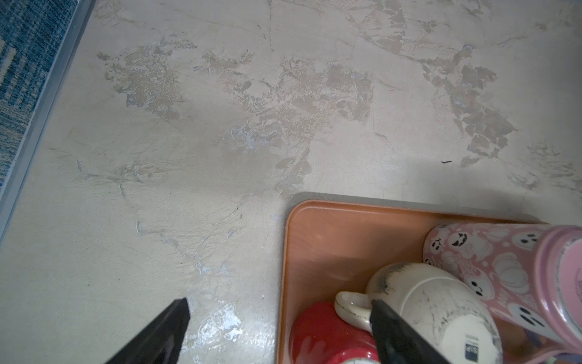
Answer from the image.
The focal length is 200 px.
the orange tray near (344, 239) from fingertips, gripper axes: 8.4 centimetres right; 9.5 centimetres down; 13.4 centimetres forward
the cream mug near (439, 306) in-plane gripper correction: 13.4 centimetres right; 7.8 centimetres down
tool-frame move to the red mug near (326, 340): 4.2 centimetres right; 11.2 centimetres down; 3.7 centimetres forward
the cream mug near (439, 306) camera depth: 16.8 centimetres
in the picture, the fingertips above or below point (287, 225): below
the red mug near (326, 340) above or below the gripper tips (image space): below
